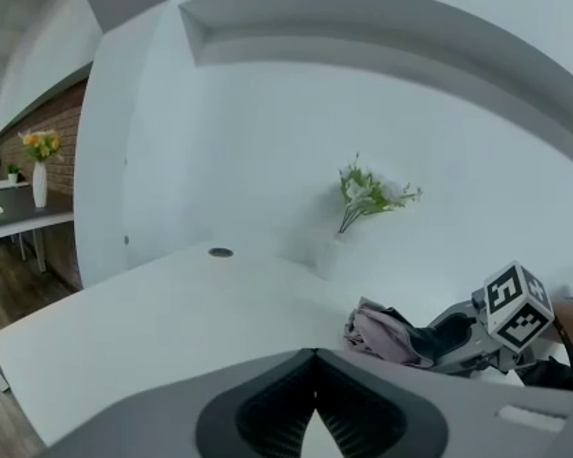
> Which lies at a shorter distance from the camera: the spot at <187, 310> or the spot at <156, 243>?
In this photo, of the spot at <187, 310> and the spot at <156, 243>, the one closer to the camera is the spot at <187, 310>.
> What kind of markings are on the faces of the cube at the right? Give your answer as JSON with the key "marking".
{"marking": "black and white square fiducial markers"}
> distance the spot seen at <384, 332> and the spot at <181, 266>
The 3D distance between the spot seen at <384, 332> and the spot at <181, 266> comes to 43.6 cm.
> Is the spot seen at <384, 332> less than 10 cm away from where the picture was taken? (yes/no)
No
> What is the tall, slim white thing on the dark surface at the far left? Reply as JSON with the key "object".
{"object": "vase"}
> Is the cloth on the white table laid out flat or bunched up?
Bunched up
